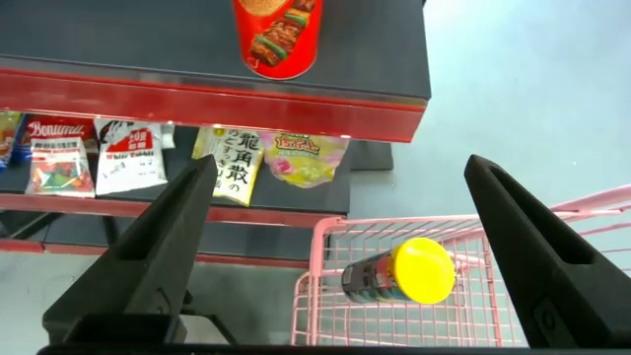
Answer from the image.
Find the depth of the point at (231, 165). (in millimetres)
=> 658 millimetres
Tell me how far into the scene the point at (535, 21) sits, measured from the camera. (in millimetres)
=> 1659 millimetres
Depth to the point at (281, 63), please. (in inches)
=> 9 inches
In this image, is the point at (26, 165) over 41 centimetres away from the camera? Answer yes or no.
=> yes
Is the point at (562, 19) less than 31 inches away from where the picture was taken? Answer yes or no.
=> no
